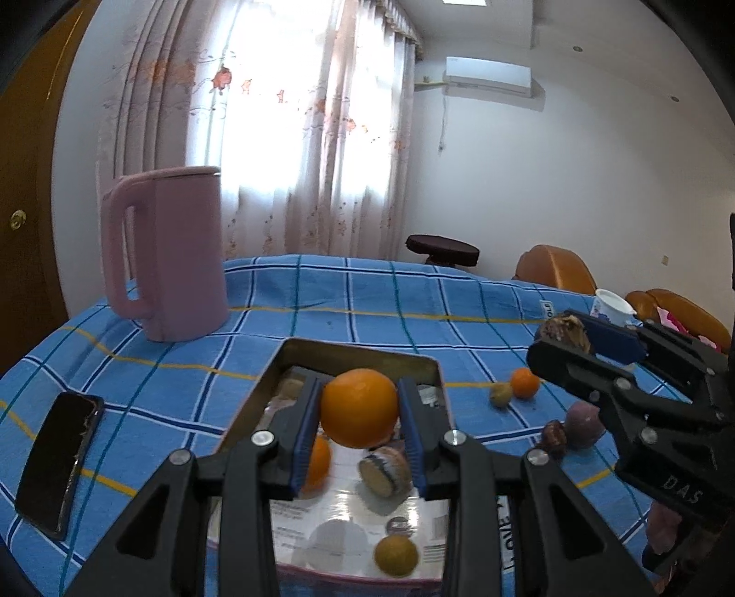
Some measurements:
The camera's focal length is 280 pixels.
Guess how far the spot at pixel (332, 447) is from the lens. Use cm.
20.6
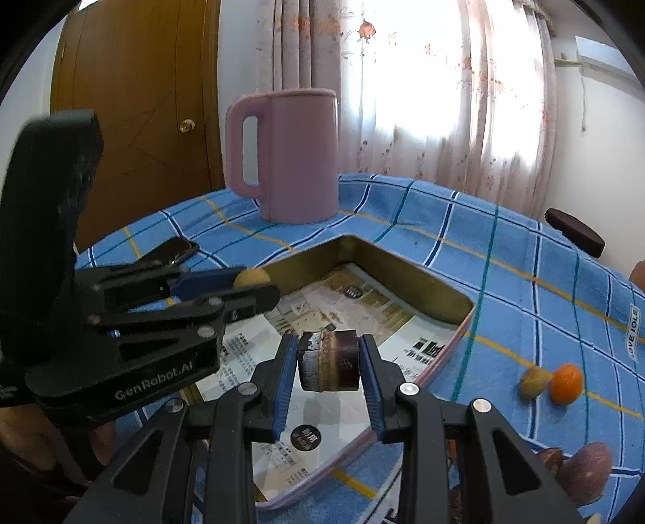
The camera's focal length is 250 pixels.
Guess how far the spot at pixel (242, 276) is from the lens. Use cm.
15.9
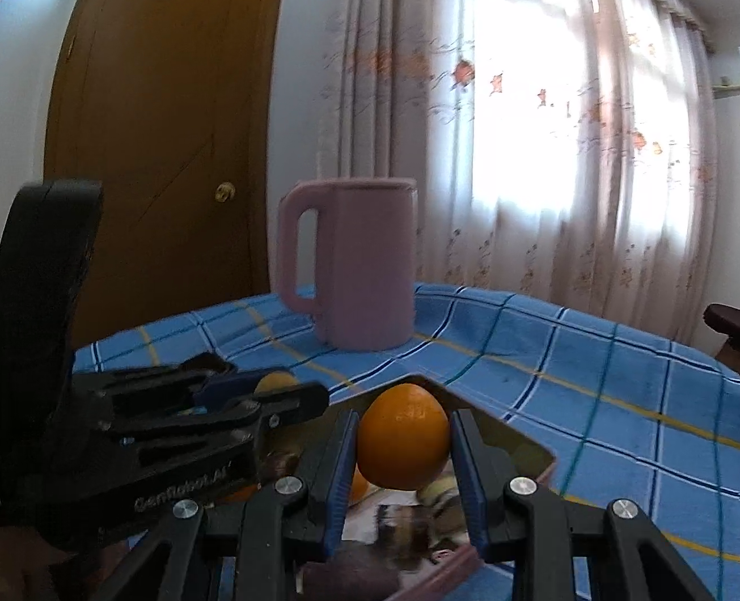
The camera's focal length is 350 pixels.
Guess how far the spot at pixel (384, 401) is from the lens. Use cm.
11.8
